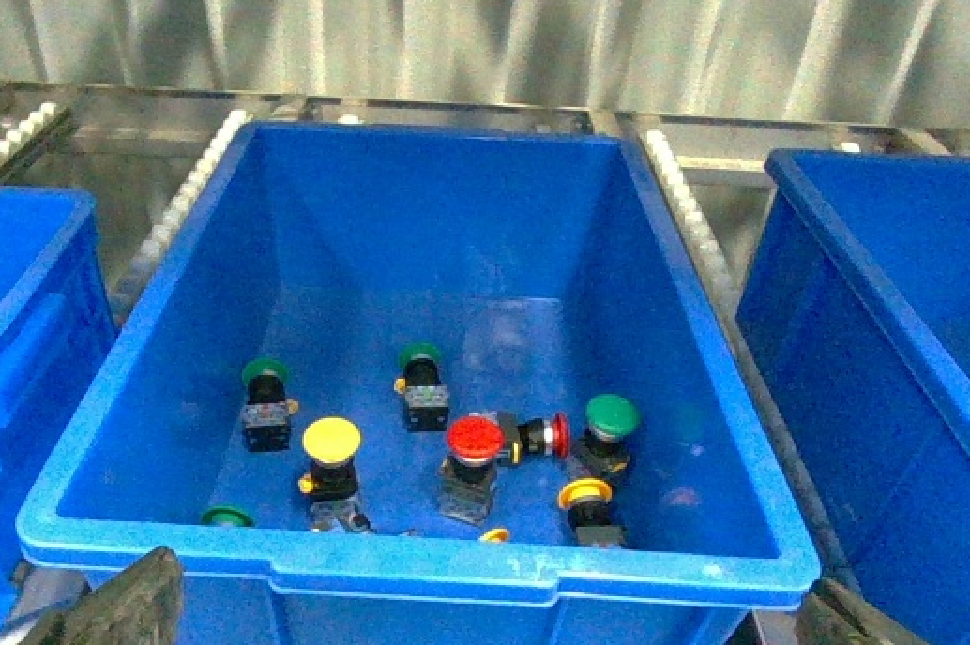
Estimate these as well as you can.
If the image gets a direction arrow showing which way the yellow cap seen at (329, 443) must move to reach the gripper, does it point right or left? Right
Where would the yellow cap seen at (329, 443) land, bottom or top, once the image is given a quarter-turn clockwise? Top
